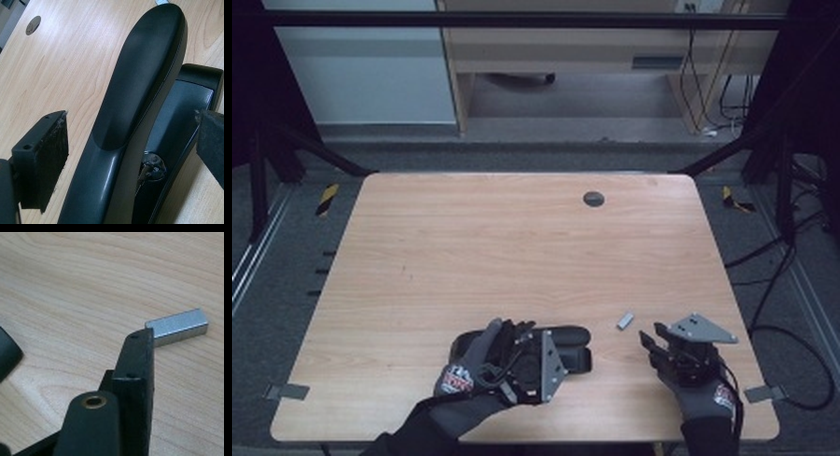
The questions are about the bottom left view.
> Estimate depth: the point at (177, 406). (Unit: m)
0.15 m.
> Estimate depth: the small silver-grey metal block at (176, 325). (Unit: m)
0.17 m.
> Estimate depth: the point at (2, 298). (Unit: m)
0.21 m.
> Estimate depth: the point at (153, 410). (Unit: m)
0.15 m.
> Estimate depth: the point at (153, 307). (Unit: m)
0.19 m.
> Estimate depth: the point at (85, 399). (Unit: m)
0.07 m.
